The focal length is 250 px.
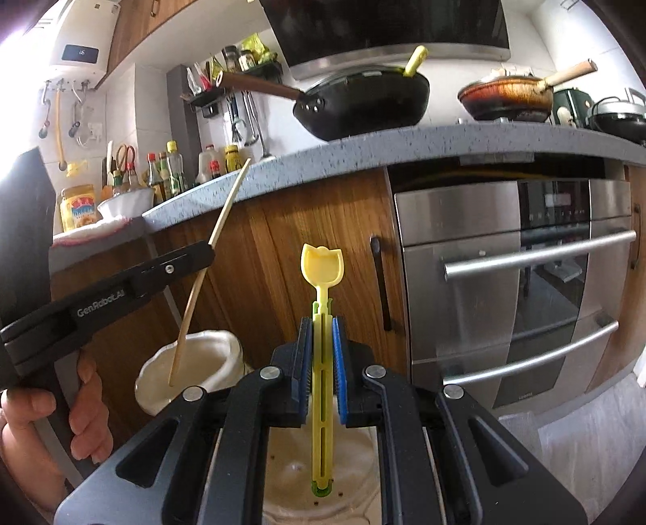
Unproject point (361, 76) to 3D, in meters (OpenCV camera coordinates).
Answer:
(0.081, -0.368, 0.380)

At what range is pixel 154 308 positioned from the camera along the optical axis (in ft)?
1.40

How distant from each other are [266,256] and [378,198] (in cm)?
19.3

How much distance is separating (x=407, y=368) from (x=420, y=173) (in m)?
0.33

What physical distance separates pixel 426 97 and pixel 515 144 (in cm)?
32.5

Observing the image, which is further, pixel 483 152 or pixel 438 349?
pixel 438 349

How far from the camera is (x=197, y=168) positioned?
0.89 meters

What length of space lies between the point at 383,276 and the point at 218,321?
0.33 m

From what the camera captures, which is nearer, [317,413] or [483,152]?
[317,413]

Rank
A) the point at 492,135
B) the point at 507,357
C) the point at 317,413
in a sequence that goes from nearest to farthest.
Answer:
the point at 317,413
the point at 492,135
the point at 507,357

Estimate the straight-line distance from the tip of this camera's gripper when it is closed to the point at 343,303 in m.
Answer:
0.26

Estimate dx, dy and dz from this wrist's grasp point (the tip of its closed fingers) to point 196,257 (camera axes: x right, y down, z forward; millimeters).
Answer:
(-82, -41, 18)

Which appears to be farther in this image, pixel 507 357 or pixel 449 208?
pixel 507 357

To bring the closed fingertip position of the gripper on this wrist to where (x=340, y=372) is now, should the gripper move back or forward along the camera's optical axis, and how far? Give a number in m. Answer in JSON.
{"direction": "back", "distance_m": 0.046}

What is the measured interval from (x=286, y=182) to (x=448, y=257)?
24.9 cm

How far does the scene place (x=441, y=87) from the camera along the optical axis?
66.6 cm

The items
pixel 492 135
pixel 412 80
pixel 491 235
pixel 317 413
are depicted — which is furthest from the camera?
pixel 412 80

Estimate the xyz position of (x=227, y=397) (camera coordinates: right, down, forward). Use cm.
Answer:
(-3.1, 4.4, 7.1)

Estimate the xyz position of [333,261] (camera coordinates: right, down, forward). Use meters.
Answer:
(0.008, -0.002, 0.143)

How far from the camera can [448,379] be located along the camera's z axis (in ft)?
1.18

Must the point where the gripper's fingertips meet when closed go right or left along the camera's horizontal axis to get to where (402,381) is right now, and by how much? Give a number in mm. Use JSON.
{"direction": "right", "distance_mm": 26}

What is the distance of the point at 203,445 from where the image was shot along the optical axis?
52 mm

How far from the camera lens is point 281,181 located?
0.32m

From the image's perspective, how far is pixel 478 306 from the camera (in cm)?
33.8

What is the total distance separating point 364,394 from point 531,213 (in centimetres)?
38.6

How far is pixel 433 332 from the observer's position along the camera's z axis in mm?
369

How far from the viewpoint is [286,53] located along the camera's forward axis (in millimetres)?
634
